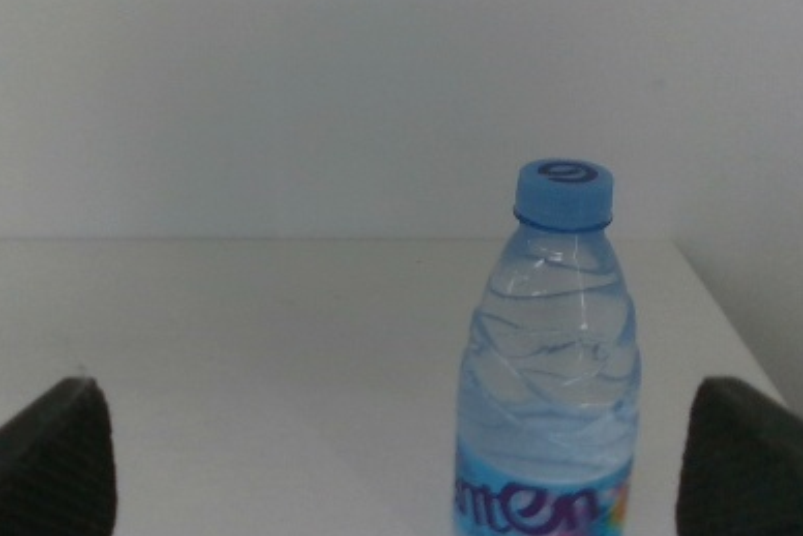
**Question:** Is the bottle located at (549,365) at a distance of less than 40cm from the tips of the gripper fingers? (yes/no)
**Answer:** Yes

